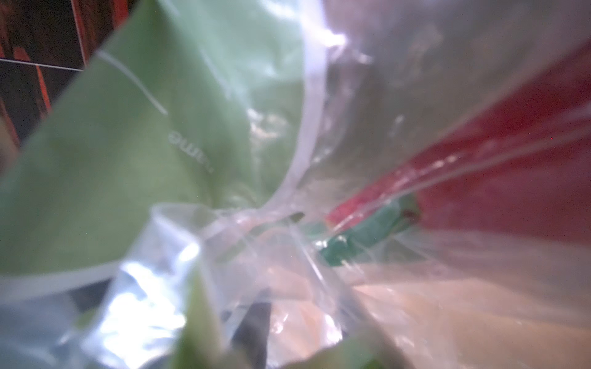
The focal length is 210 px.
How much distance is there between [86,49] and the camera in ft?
1.198

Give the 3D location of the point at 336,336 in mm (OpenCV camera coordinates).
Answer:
(35, 131, 189)

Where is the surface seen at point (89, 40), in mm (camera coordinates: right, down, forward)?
(-369, -234, 364)

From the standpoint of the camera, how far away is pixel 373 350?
2.49 inches

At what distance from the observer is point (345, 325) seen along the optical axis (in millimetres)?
72

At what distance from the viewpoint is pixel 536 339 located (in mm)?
114

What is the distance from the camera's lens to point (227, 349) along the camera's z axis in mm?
66

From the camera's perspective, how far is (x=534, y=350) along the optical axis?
0.115m

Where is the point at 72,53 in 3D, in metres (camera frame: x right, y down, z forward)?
(-0.393, -0.209, 0.358)

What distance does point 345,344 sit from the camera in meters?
0.066

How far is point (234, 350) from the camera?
66mm

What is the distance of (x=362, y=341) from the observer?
67 millimetres
